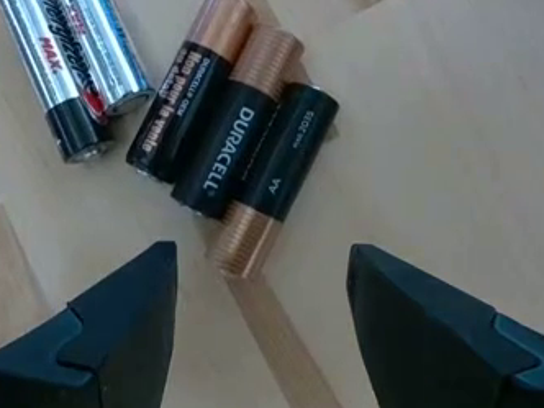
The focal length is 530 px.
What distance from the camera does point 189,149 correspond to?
0.126 metres

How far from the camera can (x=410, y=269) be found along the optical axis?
9.5cm

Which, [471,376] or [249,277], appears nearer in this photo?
[471,376]

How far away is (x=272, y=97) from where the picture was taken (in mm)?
126

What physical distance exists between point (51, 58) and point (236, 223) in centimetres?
6.0

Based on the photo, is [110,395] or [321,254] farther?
[321,254]

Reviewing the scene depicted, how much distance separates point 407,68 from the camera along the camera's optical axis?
0.139 metres

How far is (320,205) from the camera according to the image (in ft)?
0.451

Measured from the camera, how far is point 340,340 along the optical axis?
0.137 meters

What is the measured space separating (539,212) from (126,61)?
0.359 feet

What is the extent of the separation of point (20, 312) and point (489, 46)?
140 mm

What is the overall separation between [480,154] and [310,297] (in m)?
0.056

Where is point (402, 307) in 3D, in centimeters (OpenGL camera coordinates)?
(2.0, -1.6, -8.4)

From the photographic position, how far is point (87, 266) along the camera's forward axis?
0.441ft

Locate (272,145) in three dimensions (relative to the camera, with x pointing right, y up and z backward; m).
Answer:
(0.000, 0.014, -0.125)

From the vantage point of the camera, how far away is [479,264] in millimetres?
139

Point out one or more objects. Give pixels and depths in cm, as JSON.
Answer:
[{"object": "copper-and-black cells", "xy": [240, 148], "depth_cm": 12.4}]
